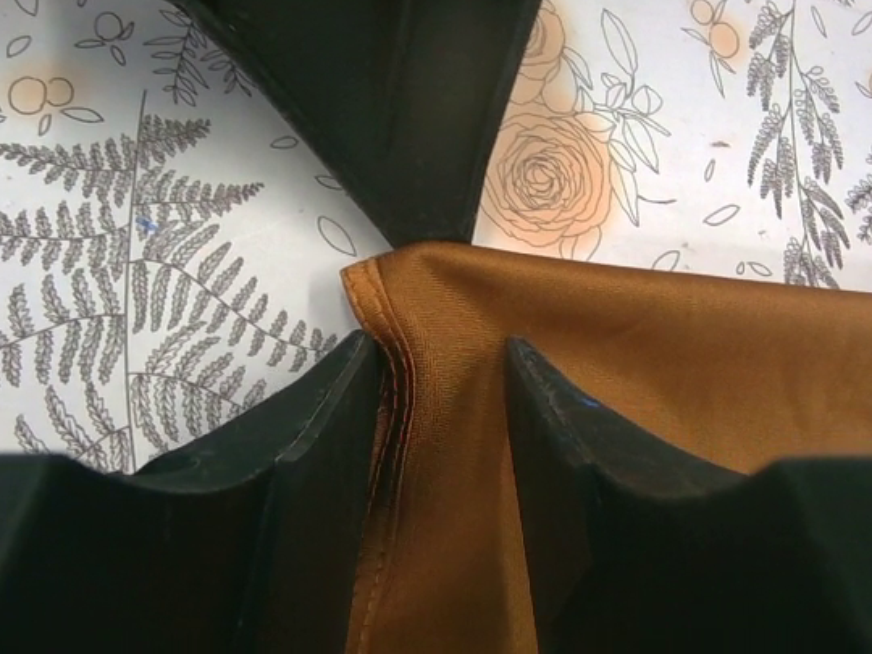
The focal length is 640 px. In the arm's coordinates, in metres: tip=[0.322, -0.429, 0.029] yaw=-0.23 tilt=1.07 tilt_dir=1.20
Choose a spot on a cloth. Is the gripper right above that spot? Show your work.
Cloth: pixel (743, 372)
Where the gripper would land: (440, 348)
Offset right in the image ≈ 0.083 m
Offset up in the image ≈ -0.004 m
Image right, in the arm's axes = (cos(yaw), sin(yaw)) = (cos(-0.23), sin(-0.23)) = (0.974, -0.228)
Image up, in the arm's axes = (-sin(yaw), cos(yaw)) = (0.228, 0.974)
Move = offset right × image right + offset up × image up = 0.083 × (0.974, -0.228) + (-0.004) × (0.228, 0.974) = (0.080, -0.023) m
Target = tip + move = (0.322, -0.429) + (0.080, -0.023) = (0.402, -0.452) m
Length of the move = √(0.080² + (-0.023)²) = 0.083 m
Lined up (within 0.02 m)? 0.083 ≥ 0.02, so no
